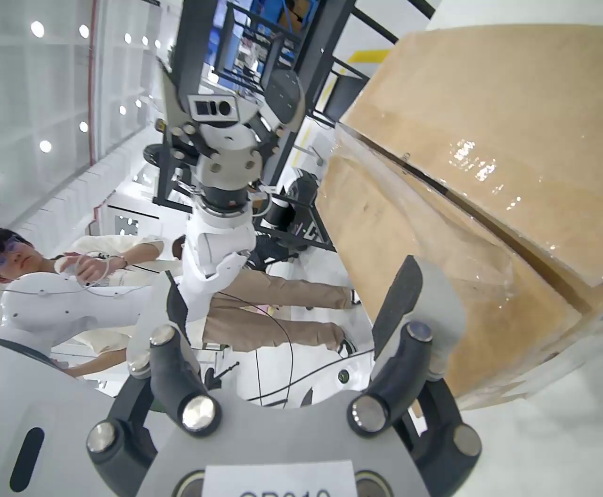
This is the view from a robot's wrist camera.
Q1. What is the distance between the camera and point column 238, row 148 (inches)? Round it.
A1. 9 inches

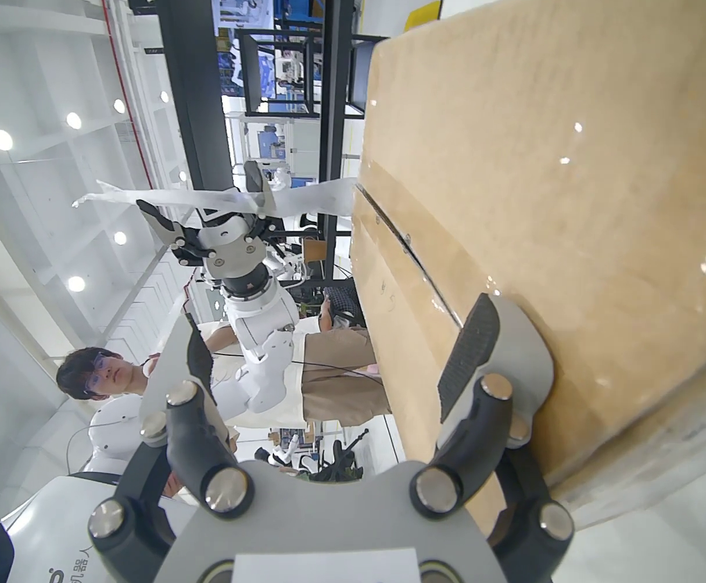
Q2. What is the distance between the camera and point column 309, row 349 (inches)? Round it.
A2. 39 inches

